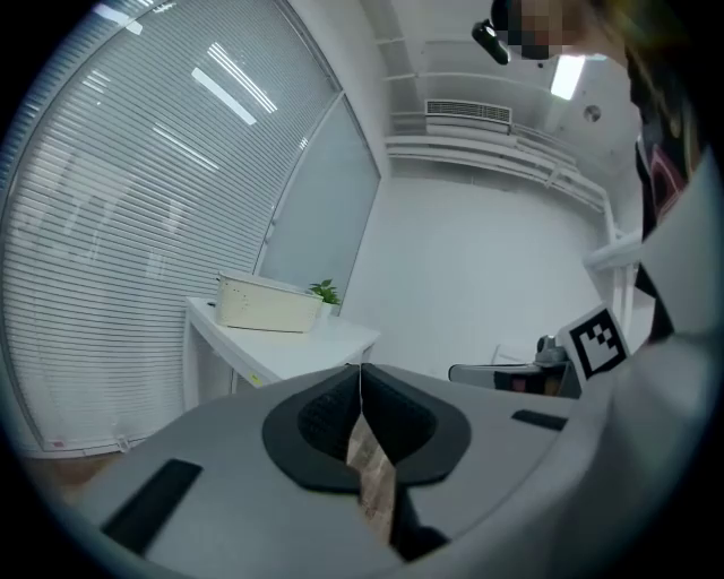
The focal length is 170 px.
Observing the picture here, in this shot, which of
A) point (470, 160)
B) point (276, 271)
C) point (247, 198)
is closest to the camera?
point (247, 198)

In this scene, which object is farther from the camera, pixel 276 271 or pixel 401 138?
pixel 401 138

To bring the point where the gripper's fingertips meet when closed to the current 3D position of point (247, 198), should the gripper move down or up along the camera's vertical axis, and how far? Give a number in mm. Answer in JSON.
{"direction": "up", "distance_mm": 456}

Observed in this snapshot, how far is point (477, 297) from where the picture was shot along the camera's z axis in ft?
5.053

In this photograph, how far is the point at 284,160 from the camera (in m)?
0.739

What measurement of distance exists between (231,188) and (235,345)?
651 millimetres

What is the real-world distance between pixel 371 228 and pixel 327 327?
4.635ft

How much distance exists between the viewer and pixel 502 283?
1.476 meters

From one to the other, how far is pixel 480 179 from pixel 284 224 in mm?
2305

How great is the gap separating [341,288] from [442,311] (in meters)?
1.057

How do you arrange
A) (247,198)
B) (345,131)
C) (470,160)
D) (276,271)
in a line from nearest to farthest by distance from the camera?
1. (247,198)
2. (276,271)
3. (345,131)
4. (470,160)

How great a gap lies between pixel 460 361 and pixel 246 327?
1847 millimetres

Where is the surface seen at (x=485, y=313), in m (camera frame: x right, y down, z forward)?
(1.278, 0.281, 1.496)

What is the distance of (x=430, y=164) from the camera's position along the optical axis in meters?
1.878

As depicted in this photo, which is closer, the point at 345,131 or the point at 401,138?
the point at 345,131

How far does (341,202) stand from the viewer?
1292 mm

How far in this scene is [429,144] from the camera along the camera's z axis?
152.5 centimetres

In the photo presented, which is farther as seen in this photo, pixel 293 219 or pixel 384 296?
pixel 384 296

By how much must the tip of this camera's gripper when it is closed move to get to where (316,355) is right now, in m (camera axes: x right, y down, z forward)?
(-0.127, 0.135, 0.325)

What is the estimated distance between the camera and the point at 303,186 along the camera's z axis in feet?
2.997

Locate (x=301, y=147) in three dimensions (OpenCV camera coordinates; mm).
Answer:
(-339, -804, 796)

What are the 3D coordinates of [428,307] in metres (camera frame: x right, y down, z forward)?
(0.700, 0.214, 1.678)

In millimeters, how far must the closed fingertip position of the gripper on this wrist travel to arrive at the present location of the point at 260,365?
312

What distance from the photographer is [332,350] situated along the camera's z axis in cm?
51.4

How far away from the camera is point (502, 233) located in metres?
1.526

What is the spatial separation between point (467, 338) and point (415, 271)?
87.9 cm

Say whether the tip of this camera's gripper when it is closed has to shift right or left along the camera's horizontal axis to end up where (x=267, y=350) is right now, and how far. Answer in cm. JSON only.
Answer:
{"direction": "left", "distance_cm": 23.4}
